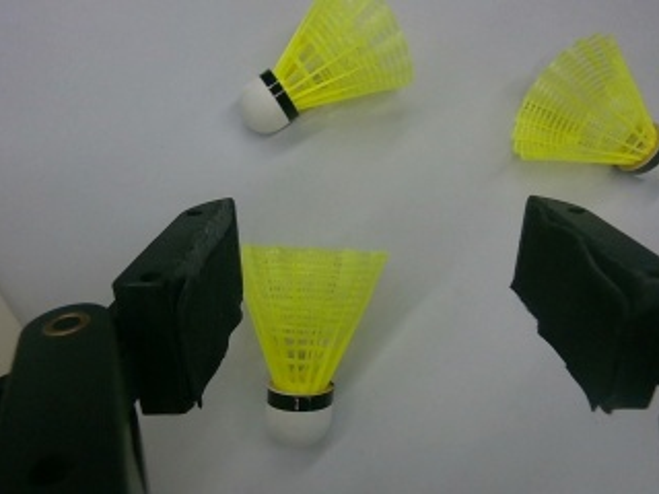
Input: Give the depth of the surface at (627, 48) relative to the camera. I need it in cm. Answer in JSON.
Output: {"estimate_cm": 27}
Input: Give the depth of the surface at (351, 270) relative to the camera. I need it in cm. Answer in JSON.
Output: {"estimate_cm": 16}
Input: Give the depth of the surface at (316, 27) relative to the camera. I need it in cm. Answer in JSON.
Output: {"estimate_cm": 20}
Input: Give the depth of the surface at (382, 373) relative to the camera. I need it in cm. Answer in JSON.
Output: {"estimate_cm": 20}
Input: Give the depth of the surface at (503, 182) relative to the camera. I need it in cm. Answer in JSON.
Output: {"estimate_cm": 23}
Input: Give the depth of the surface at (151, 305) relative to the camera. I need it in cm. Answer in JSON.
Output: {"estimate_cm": 7}
